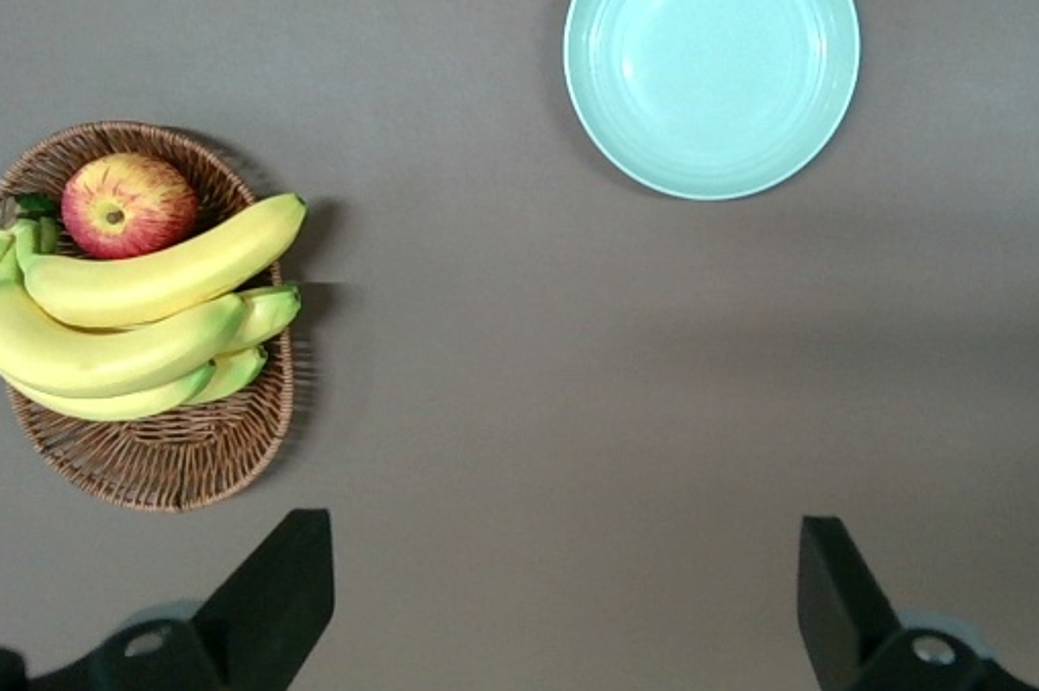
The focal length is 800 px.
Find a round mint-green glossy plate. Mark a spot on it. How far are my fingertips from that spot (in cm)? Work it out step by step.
Where the fingertips would meet: at (568, 559), depth ≈ 16.4 cm
Round mint-green glossy plate: at (714, 41), depth ≈ 54.8 cm
Ahead = object depth − fingertip depth = 54.8 − 16.4 = 38.4 cm
Right of the fingertips ≈ 7.7 cm
Down from the fingertips ≈ -21.3 cm
Distance = √(ahead² + right² + down²) = √(38.4² + 7.7² + (-21.3)²) = 44.6 cm
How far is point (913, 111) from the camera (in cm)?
56.2
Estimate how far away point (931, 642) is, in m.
0.106
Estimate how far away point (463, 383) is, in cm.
59.0
